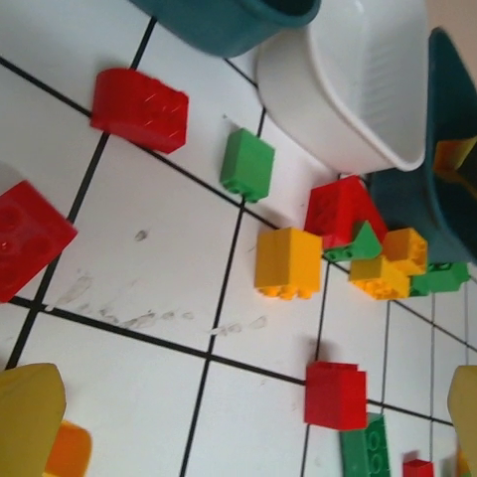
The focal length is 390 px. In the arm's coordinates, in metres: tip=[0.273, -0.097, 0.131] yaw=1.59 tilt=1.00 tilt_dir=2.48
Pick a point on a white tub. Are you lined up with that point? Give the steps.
White tub: pixel (342, 79)
Going straight down, the gripper lands at: (68, 363)
Offset right in the image ~ 0.228 m
Offset up in the image ~ 0.261 m
Image right, in the arm's axes = (cos(yaw), sin(yaw)) = (cos(1.59), sin(1.59)) = (-0.019, 1.000)
Image up, in the arm's axes = (-sin(yaw), cos(yaw)) = (-1.000, -0.019)
Move = offset right * image right + offset up * image up = 0.228 * (-0.019, 1.000) + 0.261 * (-1.000, -0.019) = (-0.265, 0.223) m
Goal = tip + move = (0.273, -0.097) + (-0.265, 0.223) = (0.008, 0.126) m
Distance to move = sqrt((-0.265)**2 + 0.223**2) = 0.346 m
Lined up (within 0.02 m)? 0.346 >= 0.02, so no
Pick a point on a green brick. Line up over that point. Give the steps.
Green brick: pixel (248, 158)
Going straight down, the gripper lands at: (68, 363)
Offset right in the image ~ 0.094 m
Offset up in the image ~ 0.127 m
Image right, in the arm's axes = (cos(yaw), sin(yaw)) = (cos(1.59), sin(1.59)) = (-0.019, 1.000)
Image up, in the arm's axes = (-sin(yaw), cos(yaw)) = (-1.000, -0.019)
Move = offset right * image right + offset up * image up = 0.094 * (-0.019, 1.000) + 0.127 * (-1.000, -0.019) = (-0.129, 0.092) m
Goal = tip + move = (0.273, -0.097) + (-0.129, 0.092) = (0.144, -0.005) m
Distance to move = sqrt((-0.129)**2 + 0.092**2) = 0.158 m
Lined up before moving (within 0.02 m)? 0.158 >= 0.02, so no
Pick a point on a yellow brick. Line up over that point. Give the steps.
Yellow brick: pixel (288, 252)
Going straight down, the gripper lands at: (68, 363)
Offset right in the image ~ 0.116 m
Offset up in the image ~ 0.065 m
Image right, in the arm's axes = (cos(yaw), sin(yaw)) = (cos(1.59), sin(1.59)) = (-0.019, 1.000)
Image up, in the arm's axes = (-sin(yaw), cos(yaw)) = (-1.000, -0.019)
Move = offset right * image right + offset up * image up = 0.116 * (-0.019, 1.000) + 0.065 * (-1.000, -0.019) = (-0.067, 0.115) m
Goal = tip + move = (0.273, -0.097) + (-0.067, 0.115) = (0.206, 0.018) m
Distance to move = sqrt((-0.067)**2 + 0.115**2) = 0.133 m
Lined up before moving (within 0.02 m)? 0.133 >= 0.02, so no
